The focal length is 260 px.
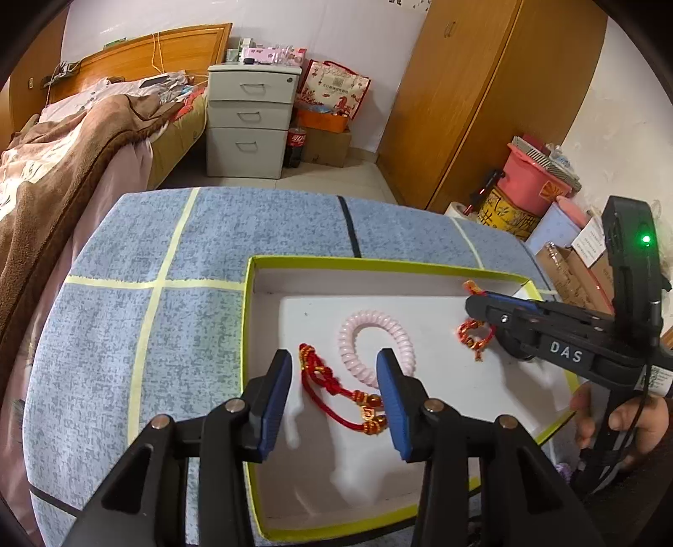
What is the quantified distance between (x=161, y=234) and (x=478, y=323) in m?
0.280

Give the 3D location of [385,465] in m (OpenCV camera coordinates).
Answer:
(0.030, 0.100, 0.120)

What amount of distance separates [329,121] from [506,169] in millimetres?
932

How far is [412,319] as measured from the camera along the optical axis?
19.0 centimetres

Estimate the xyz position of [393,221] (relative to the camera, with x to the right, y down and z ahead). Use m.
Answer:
(0.064, -0.072, 0.265)

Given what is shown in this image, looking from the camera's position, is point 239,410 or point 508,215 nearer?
point 239,410

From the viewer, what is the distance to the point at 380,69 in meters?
1.110

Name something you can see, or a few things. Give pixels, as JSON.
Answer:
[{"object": "red cord bracelet", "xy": [337, 394]}]

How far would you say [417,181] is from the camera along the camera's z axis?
108.9 centimetres

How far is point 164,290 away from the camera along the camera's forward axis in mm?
154

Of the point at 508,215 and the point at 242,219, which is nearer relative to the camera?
the point at 242,219

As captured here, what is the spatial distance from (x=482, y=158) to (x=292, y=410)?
43.19 inches

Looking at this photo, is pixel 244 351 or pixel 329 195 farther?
pixel 329 195

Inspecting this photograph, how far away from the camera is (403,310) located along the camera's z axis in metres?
0.194

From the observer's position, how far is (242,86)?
77.7 cm

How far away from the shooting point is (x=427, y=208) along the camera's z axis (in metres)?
1.043

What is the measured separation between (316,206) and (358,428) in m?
0.203

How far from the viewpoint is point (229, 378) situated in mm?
133
